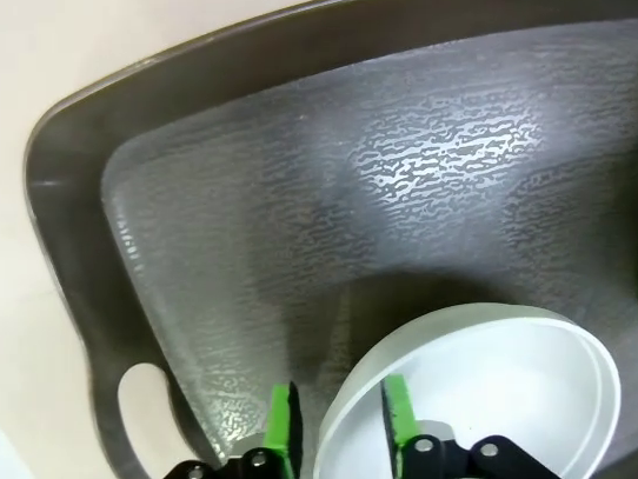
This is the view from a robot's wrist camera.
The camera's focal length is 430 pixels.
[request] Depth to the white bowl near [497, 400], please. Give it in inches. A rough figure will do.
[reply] 6
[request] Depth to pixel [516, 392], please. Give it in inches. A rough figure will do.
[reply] 6
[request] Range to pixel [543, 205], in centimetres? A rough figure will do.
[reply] 15
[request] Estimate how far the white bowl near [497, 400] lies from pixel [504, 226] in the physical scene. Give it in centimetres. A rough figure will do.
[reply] 7
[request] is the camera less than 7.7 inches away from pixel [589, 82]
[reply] yes
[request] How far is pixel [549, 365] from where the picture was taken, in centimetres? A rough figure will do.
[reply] 15
